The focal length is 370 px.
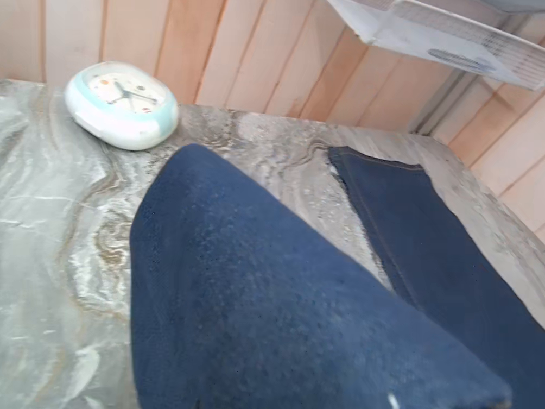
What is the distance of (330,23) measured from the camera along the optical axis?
0.530 meters

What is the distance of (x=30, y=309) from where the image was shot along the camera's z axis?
20.6 centimetres

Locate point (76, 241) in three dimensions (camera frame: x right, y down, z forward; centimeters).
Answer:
(-14.6, 2.6, 25.0)

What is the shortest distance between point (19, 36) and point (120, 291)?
0.321m

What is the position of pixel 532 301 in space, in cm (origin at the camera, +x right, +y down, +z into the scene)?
(28.7, 10.3, 46.5)

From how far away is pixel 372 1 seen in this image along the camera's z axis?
0.498 metres

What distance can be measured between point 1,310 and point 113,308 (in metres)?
0.066

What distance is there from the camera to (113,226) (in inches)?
10.77

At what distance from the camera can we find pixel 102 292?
0.772 feet

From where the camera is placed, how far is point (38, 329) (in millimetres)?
201

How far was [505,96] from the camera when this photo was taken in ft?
2.158

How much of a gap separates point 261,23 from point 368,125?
304 mm

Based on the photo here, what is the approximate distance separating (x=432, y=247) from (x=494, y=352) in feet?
0.377

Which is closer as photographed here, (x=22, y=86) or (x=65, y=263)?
(x=65, y=263)

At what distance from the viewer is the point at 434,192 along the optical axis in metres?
0.543

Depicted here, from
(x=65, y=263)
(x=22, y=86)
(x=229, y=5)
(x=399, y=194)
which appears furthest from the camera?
(x=399, y=194)

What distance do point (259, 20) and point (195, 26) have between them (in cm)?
8.6

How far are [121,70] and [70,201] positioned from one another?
0.166 metres

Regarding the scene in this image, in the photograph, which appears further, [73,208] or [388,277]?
[388,277]

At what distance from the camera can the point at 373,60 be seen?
60.6cm

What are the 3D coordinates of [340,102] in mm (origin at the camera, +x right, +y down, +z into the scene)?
(106, -160, 642)

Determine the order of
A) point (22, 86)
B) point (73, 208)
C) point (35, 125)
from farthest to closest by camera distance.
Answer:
1. point (22, 86)
2. point (35, 125)
3. point (73, 208)

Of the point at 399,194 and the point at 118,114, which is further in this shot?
the point at 399,194
